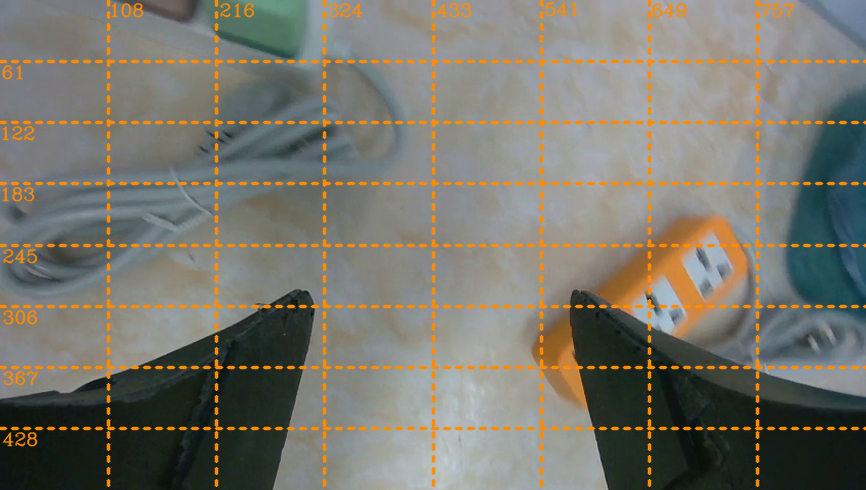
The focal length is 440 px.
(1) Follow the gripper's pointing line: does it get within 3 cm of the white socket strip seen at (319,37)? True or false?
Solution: false
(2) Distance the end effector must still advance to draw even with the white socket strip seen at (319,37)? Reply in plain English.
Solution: 14.9 cm ahead.
